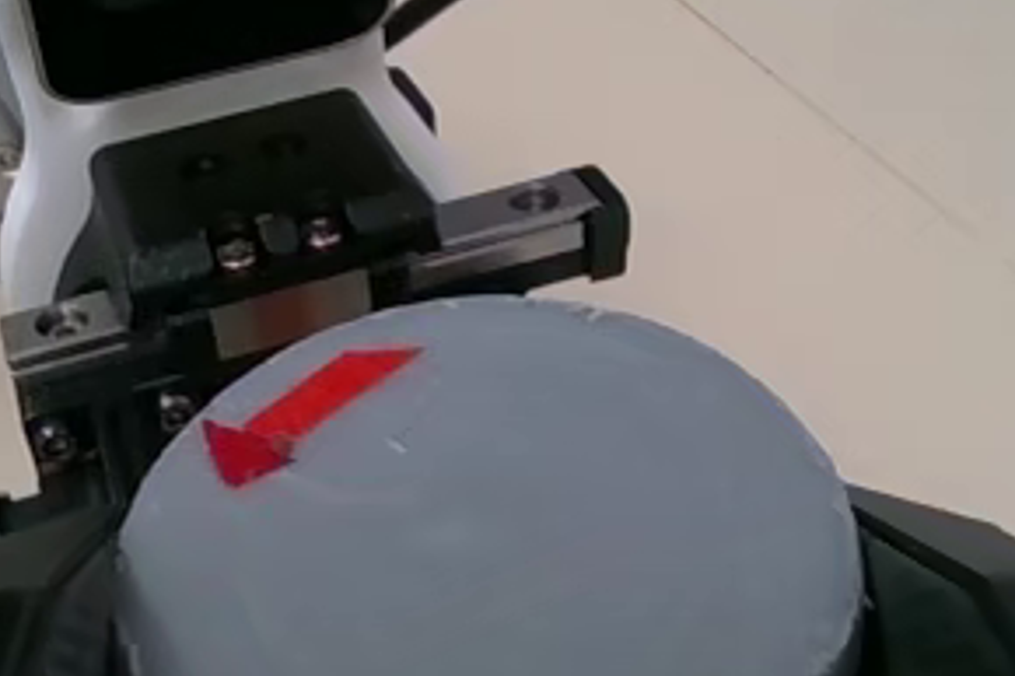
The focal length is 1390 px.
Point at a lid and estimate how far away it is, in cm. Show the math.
Pixel: (491, 604)
Edge pixels: (120, 604), (850, 640)
Span in the image = √((850 - 120)² + (640 - 604)²) = 731 px
Actual span ≈ 4.6 cm
Depth = focal length · actual span / span in the image = 1390 · 4.6 / 731 = 8.7 cm
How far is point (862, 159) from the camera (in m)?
0.455
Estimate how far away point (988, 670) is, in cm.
7.3
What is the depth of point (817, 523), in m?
0.090
